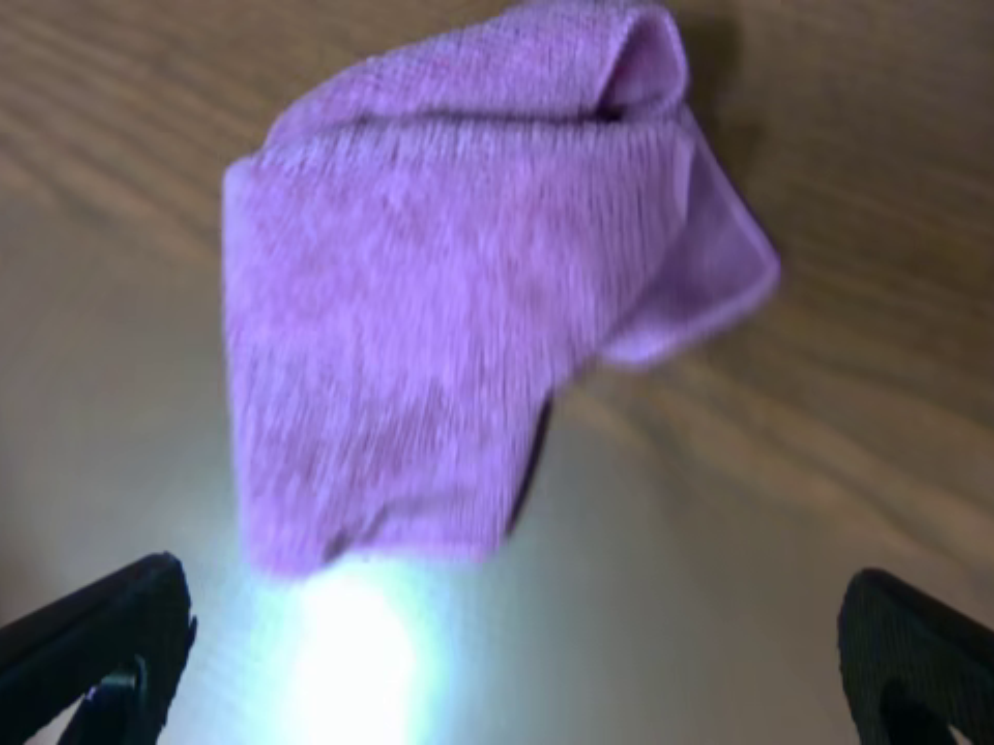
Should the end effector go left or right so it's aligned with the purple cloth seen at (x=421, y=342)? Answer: For the purple cloth, it's left.
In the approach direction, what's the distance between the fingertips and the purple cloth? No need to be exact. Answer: Roughly 138 mm.
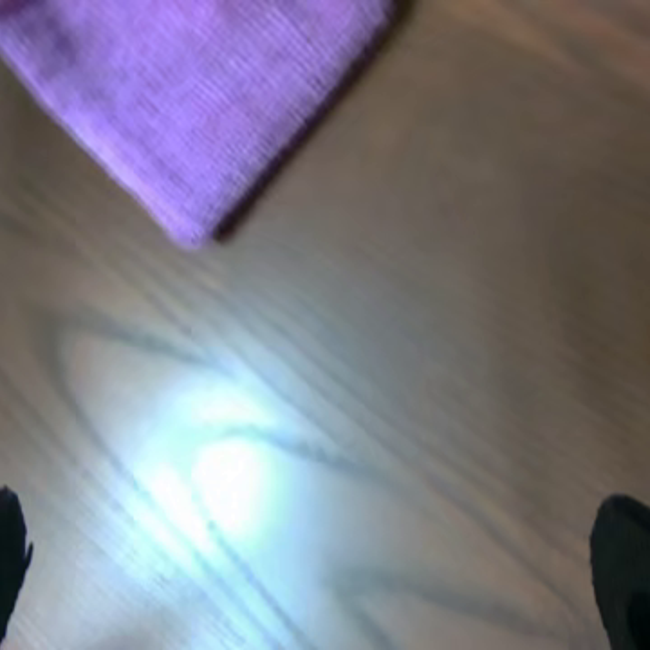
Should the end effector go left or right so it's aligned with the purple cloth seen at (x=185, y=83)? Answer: For the purple cloth, it's left.
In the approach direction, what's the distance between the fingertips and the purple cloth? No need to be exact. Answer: Roughly 194 mm.
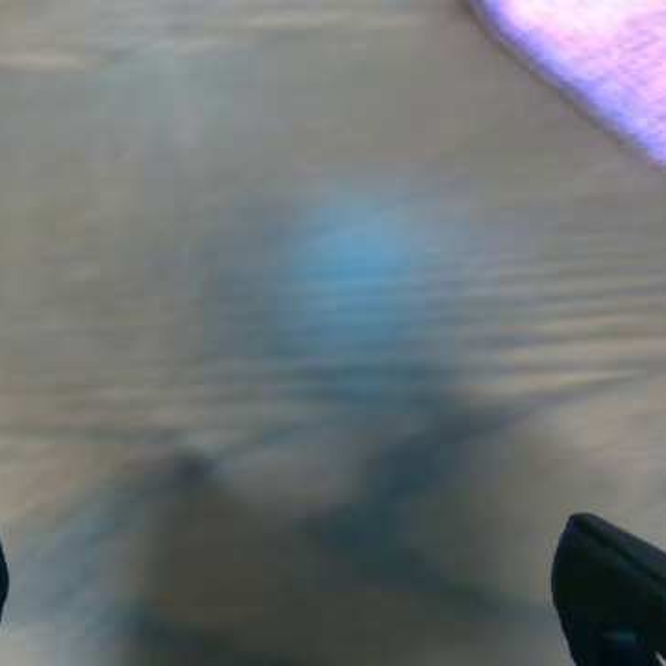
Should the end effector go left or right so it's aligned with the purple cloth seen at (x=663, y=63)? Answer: For the purple cloth, it's right.
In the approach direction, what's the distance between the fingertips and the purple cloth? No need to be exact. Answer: Roughly 192 mm.
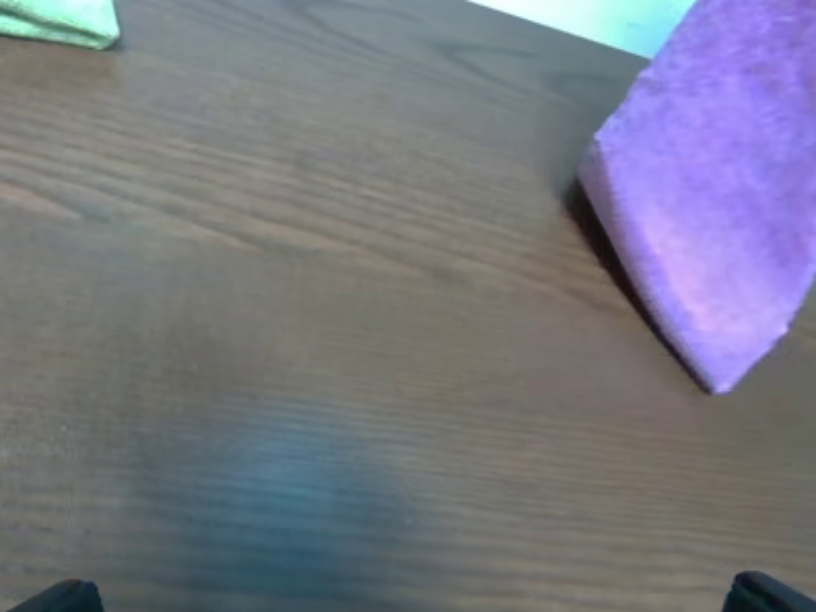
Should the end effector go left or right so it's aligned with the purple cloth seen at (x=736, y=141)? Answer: For the purple cloth, it's right.
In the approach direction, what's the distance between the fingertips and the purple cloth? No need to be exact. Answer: Roughly 286 mm.
